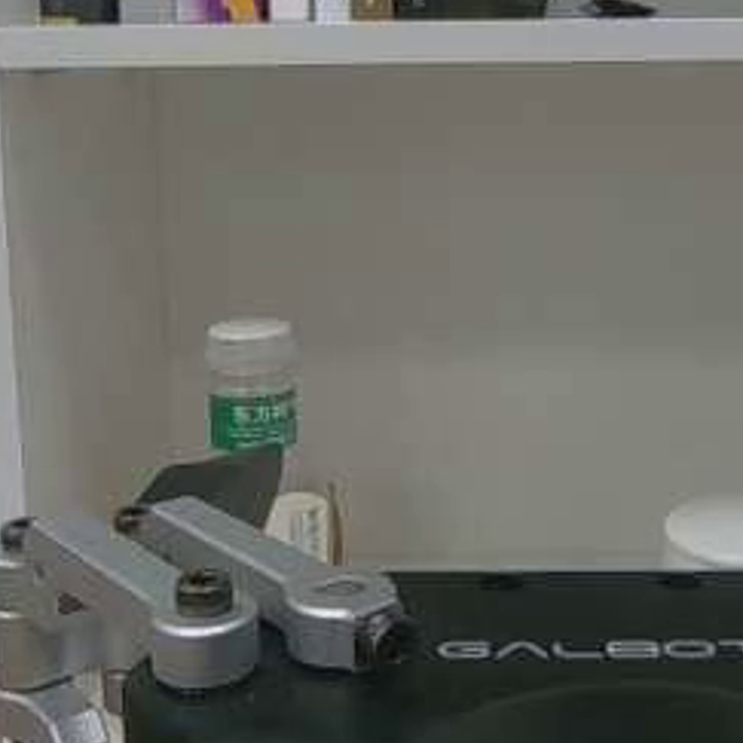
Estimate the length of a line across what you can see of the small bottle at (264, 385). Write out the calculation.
Actual span: about 3.9 cm
Edge pixels: (209, 385), (295, 385)
Span in pixels = 295 - 209 = 86 px
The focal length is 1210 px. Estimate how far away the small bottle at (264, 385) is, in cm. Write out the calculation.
Depth = focal length * actual span / span in pixels = 1210 * 3.9 / 86 = 54.9 cm
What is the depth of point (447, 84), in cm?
75.9
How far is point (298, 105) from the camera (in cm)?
76.0
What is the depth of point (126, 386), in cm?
69.2
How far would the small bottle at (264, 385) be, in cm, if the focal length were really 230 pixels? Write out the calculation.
Depth = focal length * actual span / span in pixels = 230 * 3.9 / 86 = 10.4 cm
